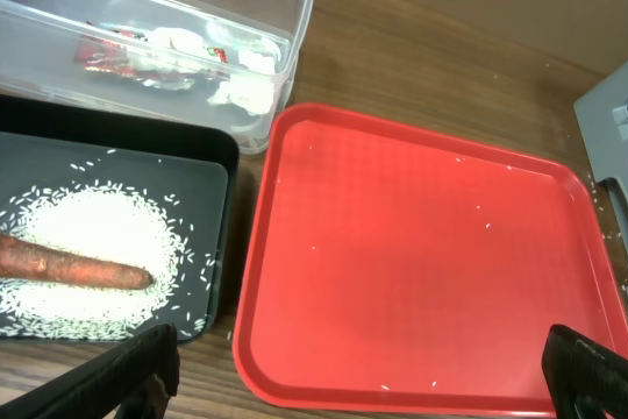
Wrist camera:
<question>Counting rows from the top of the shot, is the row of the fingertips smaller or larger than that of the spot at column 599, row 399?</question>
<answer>The row number is smaller for the fingertips.</answer>
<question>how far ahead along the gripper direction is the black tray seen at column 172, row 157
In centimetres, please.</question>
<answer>I'd say 26.5 cm.</answer>
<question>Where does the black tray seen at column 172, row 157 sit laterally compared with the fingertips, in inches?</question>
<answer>7.0 in left to line up with the black tray seen at column 172, row 157.</answer>
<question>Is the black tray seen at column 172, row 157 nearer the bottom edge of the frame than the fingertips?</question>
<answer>No.</answer>
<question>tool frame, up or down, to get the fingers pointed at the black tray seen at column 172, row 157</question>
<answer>In the end effector's frame, the vertical direction toward the black tray seen at column 172, row 157 is down.</answer>
